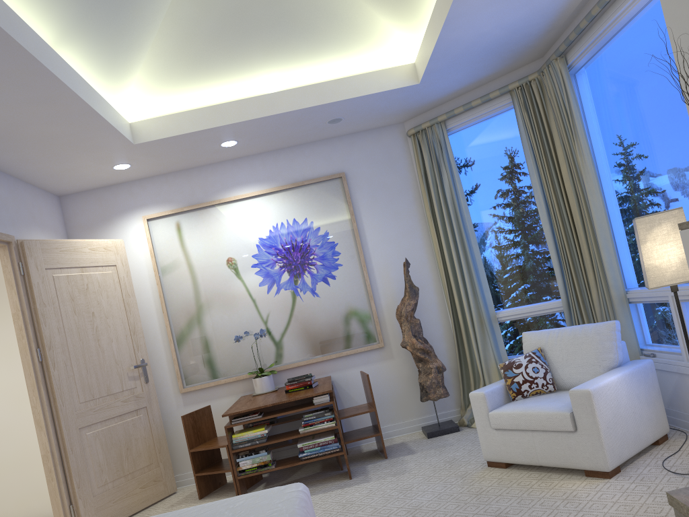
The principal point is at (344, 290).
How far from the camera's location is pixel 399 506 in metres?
3.20

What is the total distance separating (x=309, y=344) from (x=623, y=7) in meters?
3.11

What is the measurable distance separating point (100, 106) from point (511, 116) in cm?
283

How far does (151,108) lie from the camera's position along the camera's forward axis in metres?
4.12

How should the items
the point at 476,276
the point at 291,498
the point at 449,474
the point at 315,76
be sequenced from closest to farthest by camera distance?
the point at 291,498, the point at 449,474, the point at 315,76, the point at 476,276

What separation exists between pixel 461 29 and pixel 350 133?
5.42 ft

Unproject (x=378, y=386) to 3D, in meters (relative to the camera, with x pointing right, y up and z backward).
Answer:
(0.28, -0.78, -4.85)

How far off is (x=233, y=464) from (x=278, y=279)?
1.57 m

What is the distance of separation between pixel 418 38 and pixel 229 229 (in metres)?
2.05

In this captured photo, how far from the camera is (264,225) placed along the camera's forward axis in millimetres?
4862

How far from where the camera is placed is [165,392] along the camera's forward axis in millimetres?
4796

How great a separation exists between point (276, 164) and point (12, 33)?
8.38ft

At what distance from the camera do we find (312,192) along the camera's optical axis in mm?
4885

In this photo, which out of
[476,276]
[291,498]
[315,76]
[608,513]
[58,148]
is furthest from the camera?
[476,276]

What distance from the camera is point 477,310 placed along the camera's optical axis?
15.2 ft

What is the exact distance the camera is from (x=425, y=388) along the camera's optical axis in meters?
4.55

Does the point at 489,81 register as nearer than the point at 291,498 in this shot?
No

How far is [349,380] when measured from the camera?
484cm

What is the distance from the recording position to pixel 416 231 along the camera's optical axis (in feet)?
16.1

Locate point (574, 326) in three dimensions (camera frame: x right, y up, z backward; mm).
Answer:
(1347, -213, -3493)

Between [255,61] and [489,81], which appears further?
[489,81]

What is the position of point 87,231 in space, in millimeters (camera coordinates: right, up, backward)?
(-2085, 480, -4828)

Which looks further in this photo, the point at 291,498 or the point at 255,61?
the point at 255,61
